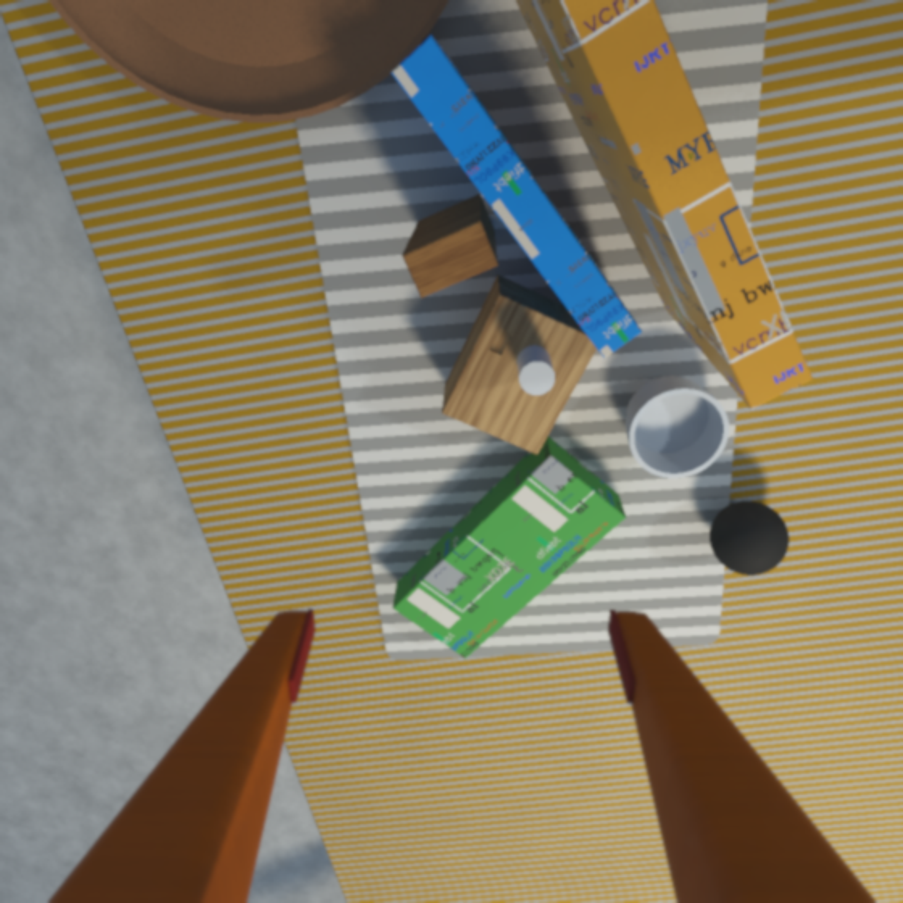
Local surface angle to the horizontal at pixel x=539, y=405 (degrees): 0
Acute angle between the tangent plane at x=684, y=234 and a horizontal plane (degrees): 0
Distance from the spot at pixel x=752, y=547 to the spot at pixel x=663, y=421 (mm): 111
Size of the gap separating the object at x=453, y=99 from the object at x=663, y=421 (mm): 77
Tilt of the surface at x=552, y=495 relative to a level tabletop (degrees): 0
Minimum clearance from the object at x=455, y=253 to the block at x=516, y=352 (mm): 29
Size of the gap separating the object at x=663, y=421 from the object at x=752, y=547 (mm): 49
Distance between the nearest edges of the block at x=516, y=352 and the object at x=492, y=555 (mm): 15
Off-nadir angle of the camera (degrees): 26
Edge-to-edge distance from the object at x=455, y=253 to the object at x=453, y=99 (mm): 9
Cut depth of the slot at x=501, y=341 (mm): 3
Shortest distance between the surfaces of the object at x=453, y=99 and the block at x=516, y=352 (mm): 6
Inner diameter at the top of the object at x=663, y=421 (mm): 62
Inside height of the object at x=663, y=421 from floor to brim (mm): 29
